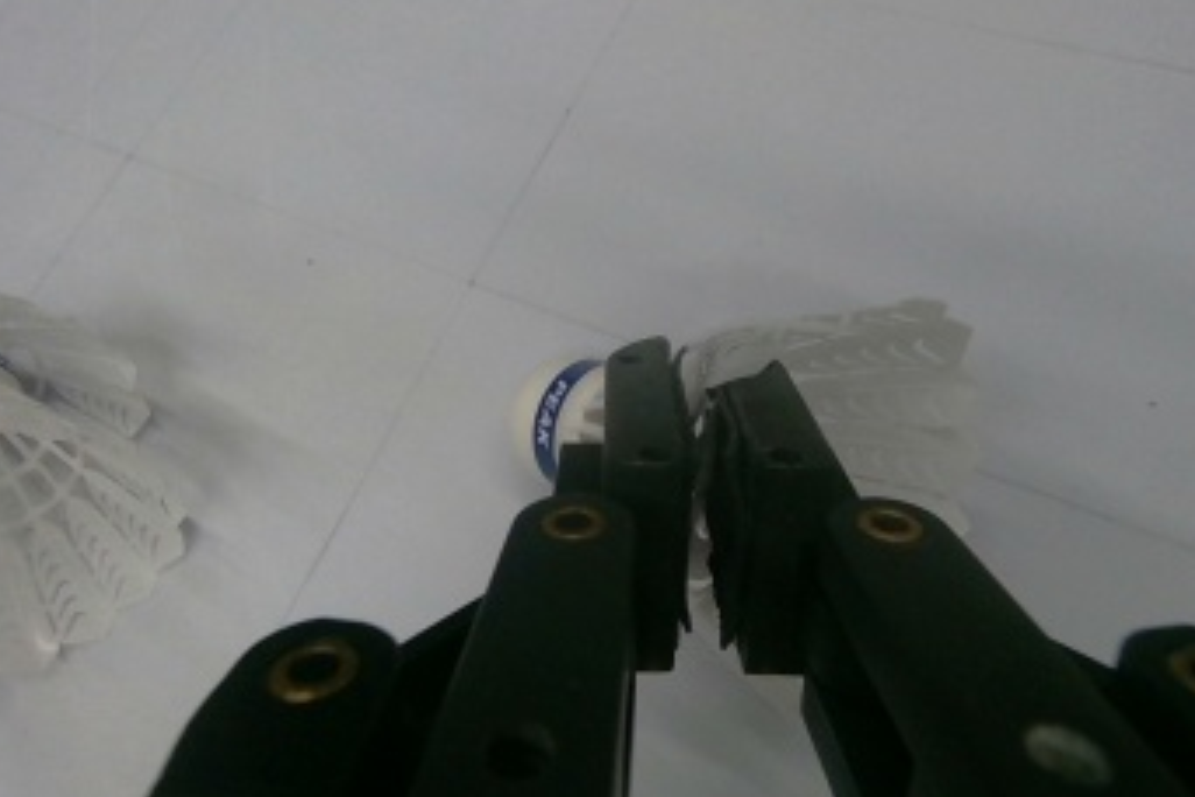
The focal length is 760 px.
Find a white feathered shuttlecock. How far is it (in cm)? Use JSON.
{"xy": [33, 515], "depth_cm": 18.0}
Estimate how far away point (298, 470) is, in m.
0.171
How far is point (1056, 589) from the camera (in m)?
0.133
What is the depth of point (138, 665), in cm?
16.2
